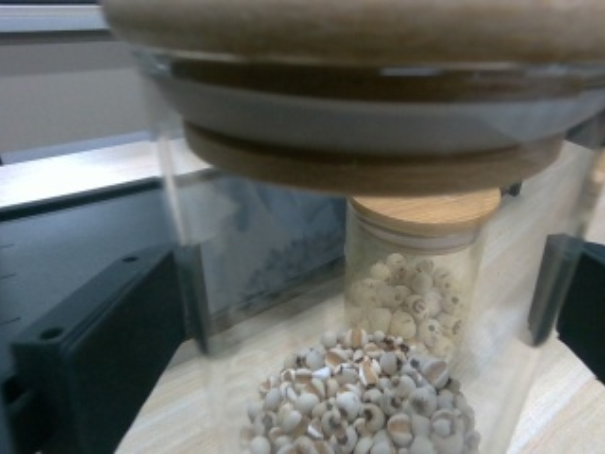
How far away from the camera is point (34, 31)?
1442mm

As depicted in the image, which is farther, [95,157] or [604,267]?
[95,157]

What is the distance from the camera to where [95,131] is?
1.67 metres

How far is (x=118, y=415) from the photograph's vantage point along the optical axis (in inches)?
2.85

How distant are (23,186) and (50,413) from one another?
424mm

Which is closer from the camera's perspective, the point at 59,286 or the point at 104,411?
the point at 104,411

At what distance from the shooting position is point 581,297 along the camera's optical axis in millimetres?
83

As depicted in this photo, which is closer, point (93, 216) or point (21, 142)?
point (93, 216)

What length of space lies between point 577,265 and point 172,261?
0.286 feet

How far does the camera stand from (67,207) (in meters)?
0.35

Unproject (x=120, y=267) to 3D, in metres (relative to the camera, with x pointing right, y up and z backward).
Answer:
(-0.035, -0.008, -0.082)

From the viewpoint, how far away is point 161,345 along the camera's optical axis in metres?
0.09

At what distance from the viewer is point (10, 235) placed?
0.31 metres

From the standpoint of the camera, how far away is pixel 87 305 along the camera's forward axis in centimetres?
6.9

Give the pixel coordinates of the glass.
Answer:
[373,313]

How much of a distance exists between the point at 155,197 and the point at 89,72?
1480 millimetres

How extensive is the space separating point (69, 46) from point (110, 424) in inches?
69.72

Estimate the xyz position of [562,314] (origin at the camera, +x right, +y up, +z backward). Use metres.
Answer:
(0.061, -0.021, -0.090)
